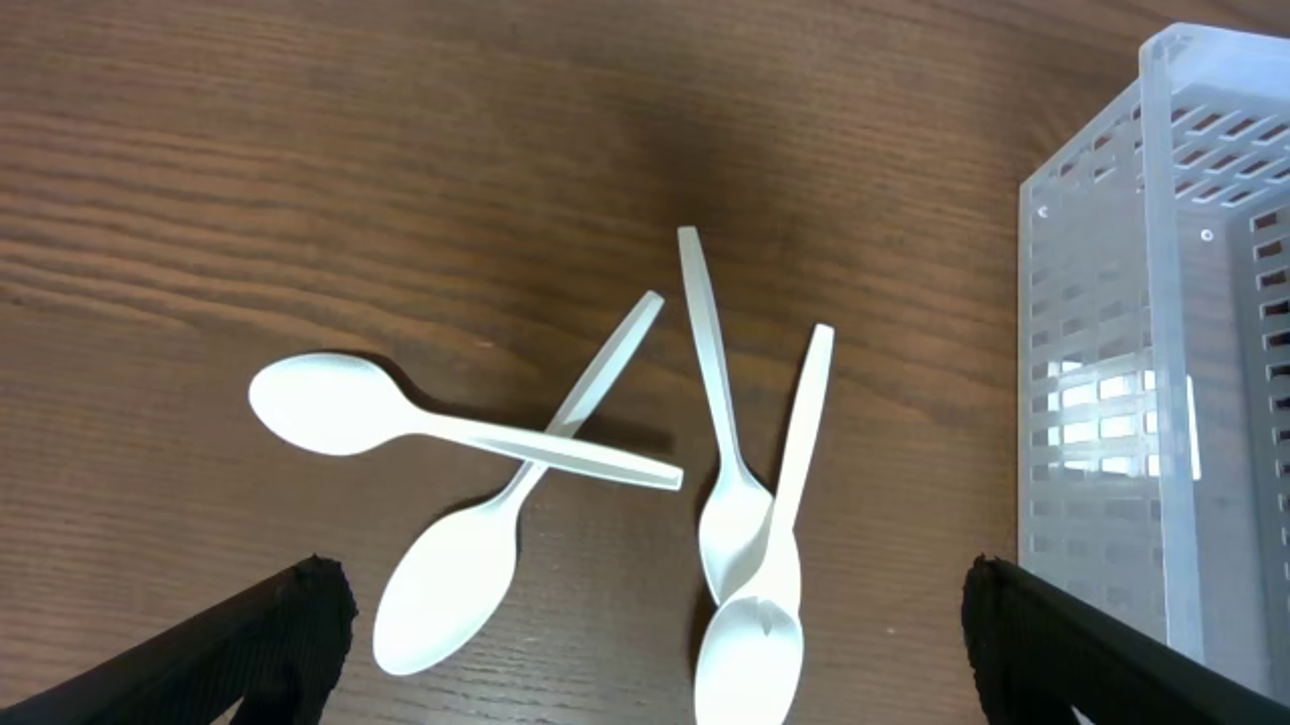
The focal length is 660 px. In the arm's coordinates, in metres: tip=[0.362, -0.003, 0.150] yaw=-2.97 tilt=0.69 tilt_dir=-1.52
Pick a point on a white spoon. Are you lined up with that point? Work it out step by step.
White spoon: pixel (454, 572)
Where the gripper would land if lowered straight down: (606, 545)
Gap right in the image ≈ -0.054 m
Gap up in the image ≈ -0.010 m
Image right, in the arm's axes = (cos(yaw), sin(yaw)) = (cos(-2.97), sin(-2.97)) = (-0.985, -0.171)
Image up, in the arm's axes = (-sin(yaw), cos(yaw)) = (0.171, -0.985)
Move = gap right · image right + gap up · image up = -0.054 · (-0.985, -0.171) + (-0.010) · (0.171, -0.985) = (0.051, 0.019) m
Goal = tip + move = (0.362, -0.003) + (0.051, 0.019) = (0.413, 0.016) m
Length of the move = √(0.051² + 0.019²) = 0.054 m
Lined up (within 0.02 m)? 0.054 ≥ 0.02, so no
